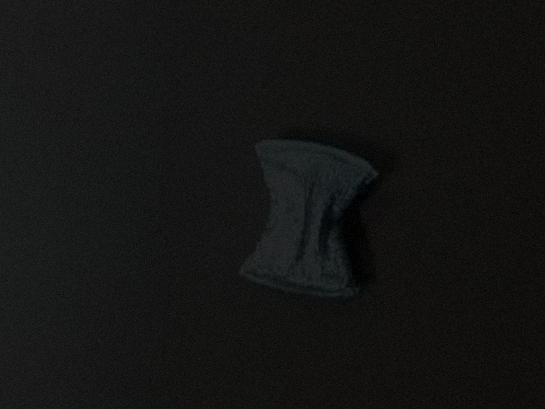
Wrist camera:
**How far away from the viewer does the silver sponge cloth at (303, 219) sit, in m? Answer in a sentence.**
I'd estimate 0.614 metres.

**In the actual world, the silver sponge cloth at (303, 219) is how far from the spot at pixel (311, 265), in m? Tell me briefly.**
Best guess: 0.038 metres.

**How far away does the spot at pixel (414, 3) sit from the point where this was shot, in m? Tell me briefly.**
Maybe 0.591 metres.

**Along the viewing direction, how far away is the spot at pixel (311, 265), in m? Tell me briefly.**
0.622 metres from the camera.

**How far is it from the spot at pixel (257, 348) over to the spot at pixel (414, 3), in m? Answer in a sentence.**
I'd say 0.301 metres.

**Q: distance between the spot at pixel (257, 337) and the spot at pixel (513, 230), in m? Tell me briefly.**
Roughly 0.223 metres in a straight line.

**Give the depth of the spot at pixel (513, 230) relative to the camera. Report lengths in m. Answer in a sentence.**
I'd estimate 0.613 metres.

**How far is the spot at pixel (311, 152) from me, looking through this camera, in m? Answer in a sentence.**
It's roughly 0.601 metres from the lens.

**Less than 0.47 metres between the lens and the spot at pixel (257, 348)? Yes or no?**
No.

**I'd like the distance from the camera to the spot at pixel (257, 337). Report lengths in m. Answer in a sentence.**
Its depth is about 0.656 metres.

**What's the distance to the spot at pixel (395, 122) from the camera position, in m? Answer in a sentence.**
The camera is 0.609 metres from the spot at pixel (395, 122).

